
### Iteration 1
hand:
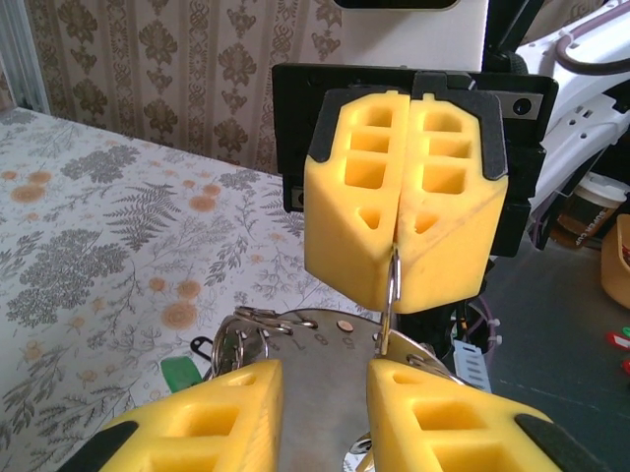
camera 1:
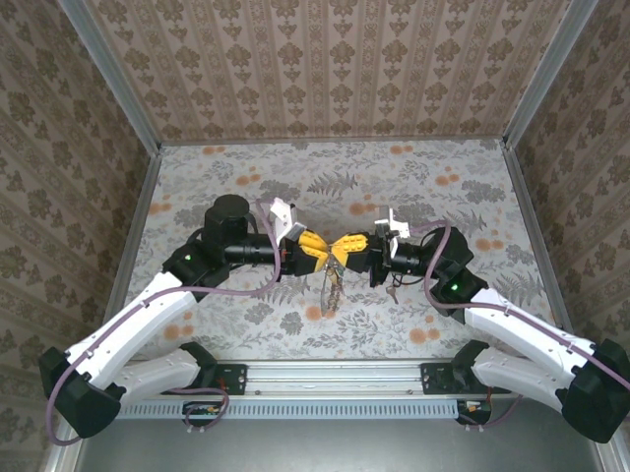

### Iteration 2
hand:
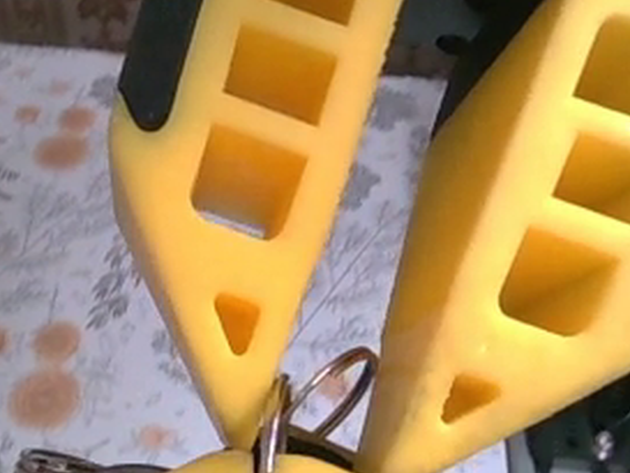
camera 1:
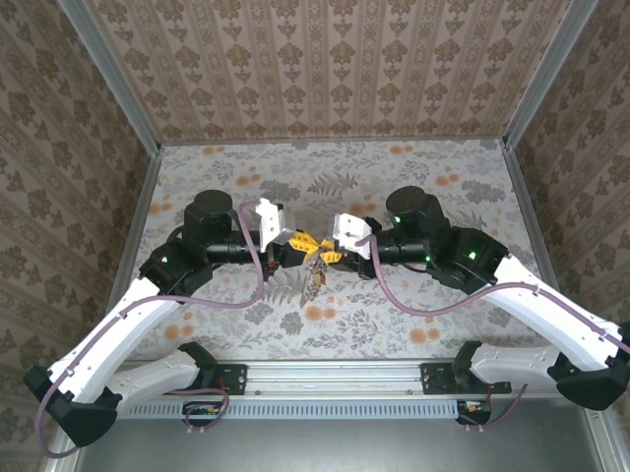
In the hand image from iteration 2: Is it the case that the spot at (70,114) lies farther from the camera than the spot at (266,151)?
yes
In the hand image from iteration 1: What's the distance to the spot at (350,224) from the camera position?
85 mm
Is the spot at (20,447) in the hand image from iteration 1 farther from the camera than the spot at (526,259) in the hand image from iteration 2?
yes
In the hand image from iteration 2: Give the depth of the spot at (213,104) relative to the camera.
94 mm
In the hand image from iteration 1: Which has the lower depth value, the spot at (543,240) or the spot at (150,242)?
the spot at (150,242)
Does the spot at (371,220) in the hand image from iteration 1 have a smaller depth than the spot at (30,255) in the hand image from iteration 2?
yes
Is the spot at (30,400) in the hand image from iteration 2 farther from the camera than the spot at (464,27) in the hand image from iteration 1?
yes
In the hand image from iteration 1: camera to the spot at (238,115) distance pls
720 mm
